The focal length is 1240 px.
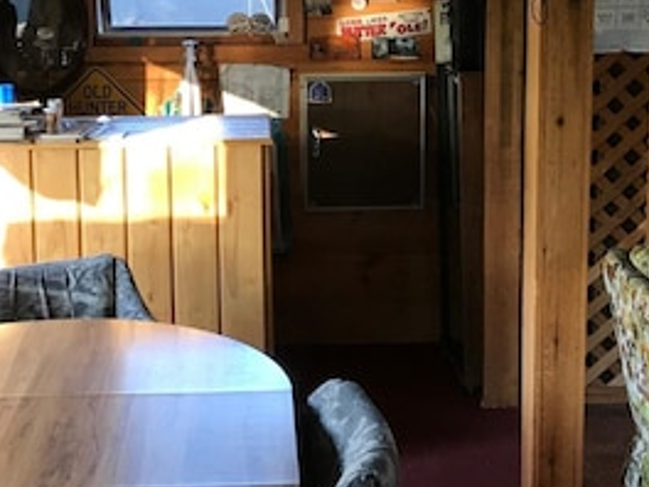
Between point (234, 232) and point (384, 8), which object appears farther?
point (384, 8)

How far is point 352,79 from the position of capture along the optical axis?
16.4 feet

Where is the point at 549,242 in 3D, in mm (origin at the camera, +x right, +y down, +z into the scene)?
(623, -7, 3540)

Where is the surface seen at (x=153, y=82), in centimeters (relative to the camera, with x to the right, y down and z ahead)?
(-70, -66, 500)

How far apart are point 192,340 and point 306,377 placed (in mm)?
1964

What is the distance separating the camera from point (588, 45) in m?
3.42

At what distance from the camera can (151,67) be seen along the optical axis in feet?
16.4

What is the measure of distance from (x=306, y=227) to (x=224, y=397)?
2588mm

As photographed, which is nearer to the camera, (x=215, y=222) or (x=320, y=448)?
(x=320, y=448)

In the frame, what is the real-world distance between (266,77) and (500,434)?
1671 mm

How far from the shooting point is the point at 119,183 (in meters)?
3.84

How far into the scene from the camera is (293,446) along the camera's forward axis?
2.33 meters

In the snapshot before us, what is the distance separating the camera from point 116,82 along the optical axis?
501 centimetres

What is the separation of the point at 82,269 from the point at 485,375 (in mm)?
1814

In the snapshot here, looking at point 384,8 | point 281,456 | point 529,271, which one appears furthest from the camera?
point 384,8

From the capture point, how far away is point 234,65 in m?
4.98

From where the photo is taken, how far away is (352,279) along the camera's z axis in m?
5.17

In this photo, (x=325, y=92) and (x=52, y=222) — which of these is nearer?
(x=52, y=222)

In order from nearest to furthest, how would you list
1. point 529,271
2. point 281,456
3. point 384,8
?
point 281,456 < point 529,271 < point 384,8

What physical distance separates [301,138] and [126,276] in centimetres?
182

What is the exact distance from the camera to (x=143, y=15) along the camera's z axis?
5007mm

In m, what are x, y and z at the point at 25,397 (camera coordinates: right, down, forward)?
(-0.62, 0.32, 2.56)

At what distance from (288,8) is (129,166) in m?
1.40
